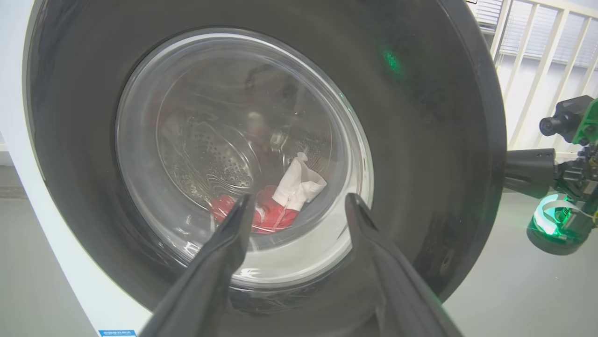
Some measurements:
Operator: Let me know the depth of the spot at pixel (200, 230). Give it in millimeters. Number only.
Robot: 380
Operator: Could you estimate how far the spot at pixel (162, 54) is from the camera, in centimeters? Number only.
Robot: 24.1
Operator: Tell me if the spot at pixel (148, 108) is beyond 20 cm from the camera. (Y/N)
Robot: Y
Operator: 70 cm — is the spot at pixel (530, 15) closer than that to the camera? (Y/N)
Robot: N
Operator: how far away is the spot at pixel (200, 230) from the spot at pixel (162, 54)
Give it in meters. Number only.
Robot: 0.263
